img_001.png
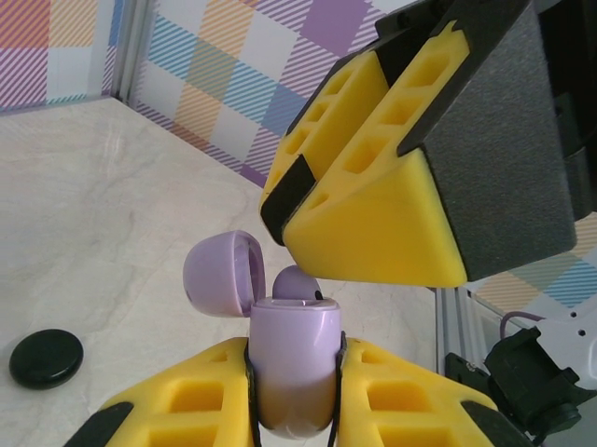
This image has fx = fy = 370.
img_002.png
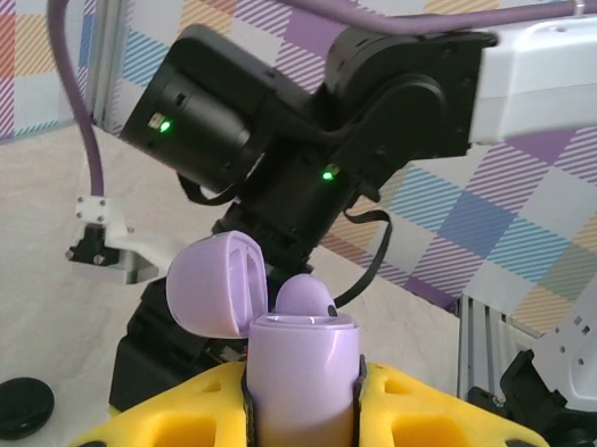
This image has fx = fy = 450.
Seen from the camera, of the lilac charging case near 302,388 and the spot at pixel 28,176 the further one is the spot at pixel 28,176.
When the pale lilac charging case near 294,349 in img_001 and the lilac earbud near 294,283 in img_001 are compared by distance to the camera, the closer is the pale lilac charging case.
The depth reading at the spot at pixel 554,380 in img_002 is 38.1cm.
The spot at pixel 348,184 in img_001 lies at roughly 7.8cm from the camera.
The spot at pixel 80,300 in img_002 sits 46.5cm from the camera.
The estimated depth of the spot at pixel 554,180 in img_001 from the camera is 7.7cm.
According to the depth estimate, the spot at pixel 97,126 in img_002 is 82.3cm from the camera.
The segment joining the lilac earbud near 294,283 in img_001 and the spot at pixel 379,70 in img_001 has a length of 6.9cm.
